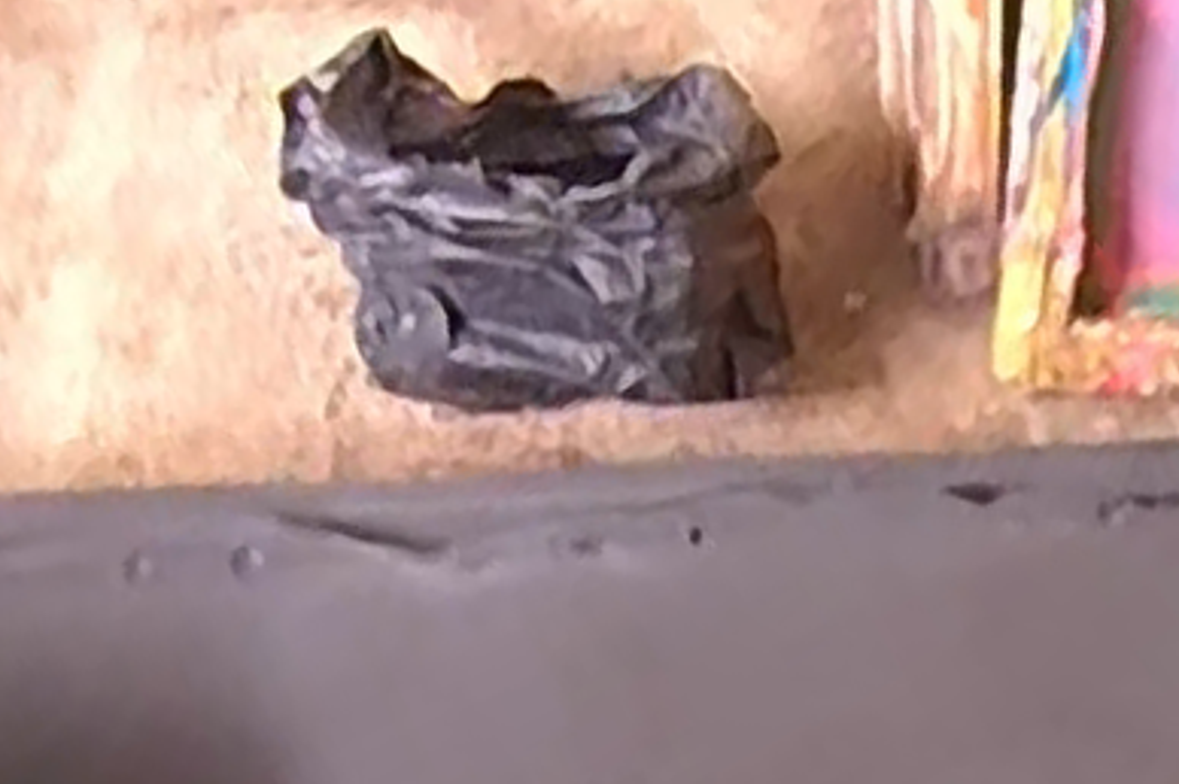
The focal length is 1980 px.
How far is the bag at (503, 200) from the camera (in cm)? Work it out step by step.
Edge pixels: (279, 154), (780, 154)
Actual span ≈ 19.5 cm
Span in pixels = 780 - 279 = 501 px
Distance from the camera = focal length × actual span / span in pixels = 1980 × 19.5 / 501 = 77.1 cm
